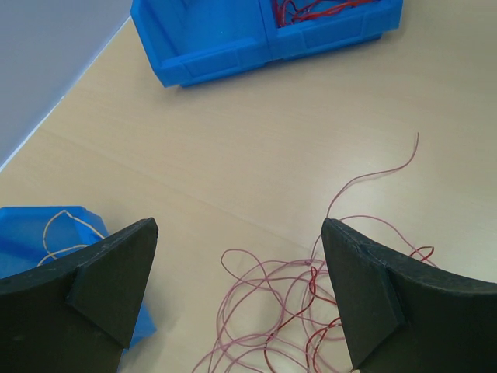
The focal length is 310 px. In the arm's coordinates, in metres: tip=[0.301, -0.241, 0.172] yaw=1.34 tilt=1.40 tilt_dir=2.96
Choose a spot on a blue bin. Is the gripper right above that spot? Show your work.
Blue bin: at (197, 42)
Where the gripper would land: (293, 287)
Gap right in the picture ≈ -0.119 m
Gap up in the picture ≈ 0.377 m
Picture right, in the arm's axes = (cos(yaw), sin(yaw)) = (cos(1.34), sin(1.34)) = (0.229, 0.973)
Picture up, in the arm's axes = (-sin(yaw), cos(yaw)) = (-0.973, 0.229)
Move = gap right × picture right + gap up × picture up = -0.119 × (0.229, 0.973) + 0.377 × (-0.973, 0.229) = (-0.394, -0.029) m
New position = tip + move = (0.301, -0.241) + (-0.394, -0.029) = (-0.093, -0.270) m
Length of the move = √((-0.394)² + (-0.029)²) = 0.395 m
Lined up (within 0.02 m)? 0.395 ≥ 0.02, so no
